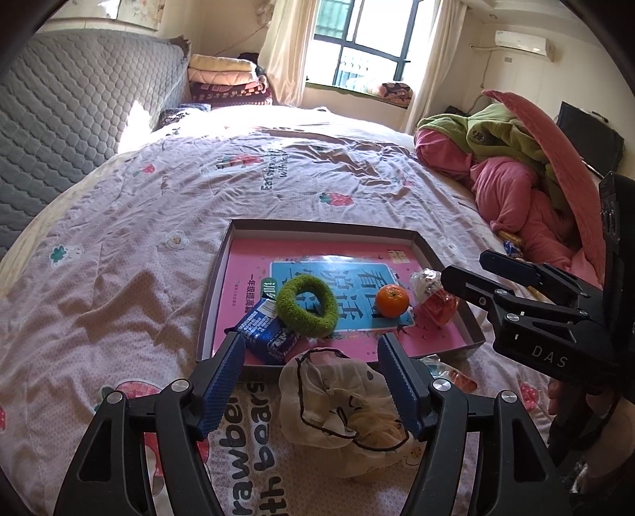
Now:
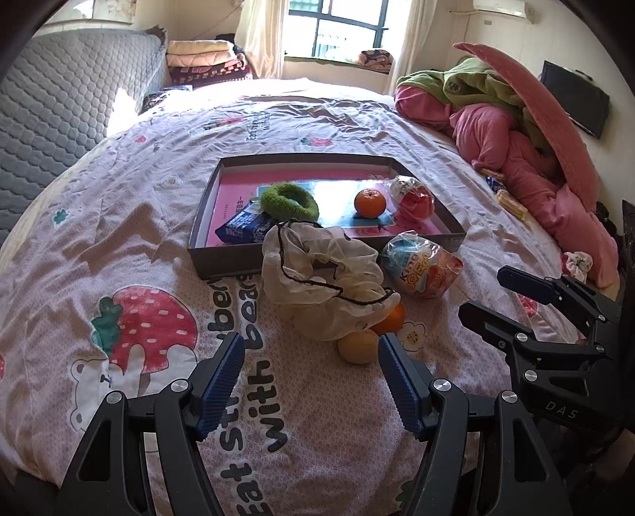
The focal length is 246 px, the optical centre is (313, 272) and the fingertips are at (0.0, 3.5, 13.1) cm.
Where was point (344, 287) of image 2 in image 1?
[360, 431]
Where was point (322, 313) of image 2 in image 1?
[337, 455]
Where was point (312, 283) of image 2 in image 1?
[330, 433]
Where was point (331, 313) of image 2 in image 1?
[345, 455]
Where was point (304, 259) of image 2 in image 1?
[323, 397]
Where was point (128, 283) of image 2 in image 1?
[131, 376]
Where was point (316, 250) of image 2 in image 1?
[337, 385]
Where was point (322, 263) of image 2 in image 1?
[340, 396]
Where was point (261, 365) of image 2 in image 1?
[272, 481]
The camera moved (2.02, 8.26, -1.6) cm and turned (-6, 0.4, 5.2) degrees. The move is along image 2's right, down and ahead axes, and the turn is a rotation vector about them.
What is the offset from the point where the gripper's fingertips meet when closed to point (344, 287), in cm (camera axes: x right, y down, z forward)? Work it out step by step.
In image 1: (360, 431)
Lens distortion: too large to triangulate
Depth by eye ≈ 17.6 cm
Right of the camera = (x - centre x) × depth / focal length = (344 - 313) × 17.6 / 246 = 2.2 cm
Down from the camera = (y - centre y) × depth / focal length = (287 - 272) × 17.6 / 246 = 1.1 cm
Offset = (right, down, depth) - fingertips = (2.2, 1.1, 17.6) - (0.0, 3.5, 13.1) = (2.2, -2.4, 4.5) cm
If I closed now, would that point be between the fingertips? no
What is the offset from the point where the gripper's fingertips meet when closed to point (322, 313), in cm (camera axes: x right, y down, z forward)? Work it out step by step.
In image 1: (337, 455)
Lens distortion: too large to triangulate
Depth by eye ≈ 16.3 cm
Right of the camera = (x - centre x) × depth / focal length = (322 - 313) × 16.3 / 246 = 0.6 cm
Down from the camera = (y - centre y) × depth / focal length = (313 - 272) × 16.3 / 246 = 2.7 cm
Offset = (right, down, depth) - fingertips = (0.6, 2.7, 16.3) - (0.0, 3.5, 13.1) = (0.6, -0.8, 3.2) cm
If I closed now, would that point be between the fingertips? no
